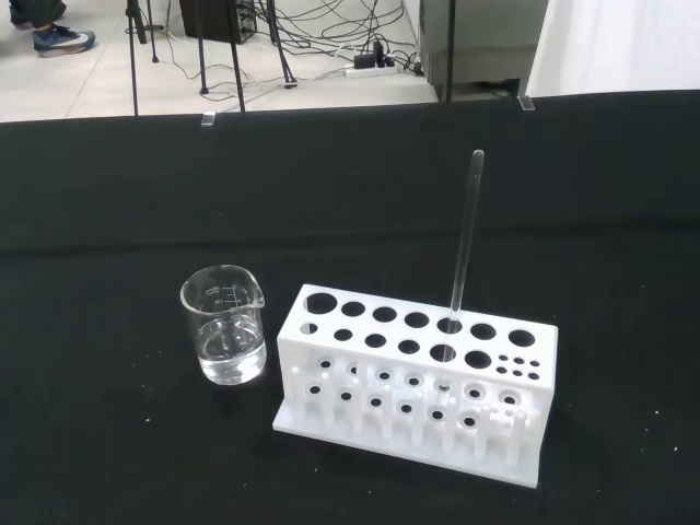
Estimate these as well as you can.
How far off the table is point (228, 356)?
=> ~3.9 cm
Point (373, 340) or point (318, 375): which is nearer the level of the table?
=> point (318, 375)
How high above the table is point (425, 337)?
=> ~8.8 cm
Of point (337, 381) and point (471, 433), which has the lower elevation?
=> point (471, 433)
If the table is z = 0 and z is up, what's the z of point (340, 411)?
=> ~1.9 cm
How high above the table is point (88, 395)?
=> ~0.0 cm
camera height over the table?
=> ~50.0 cm
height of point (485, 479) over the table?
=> ~0.0 cm
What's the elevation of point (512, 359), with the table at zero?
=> ~8.8 cm
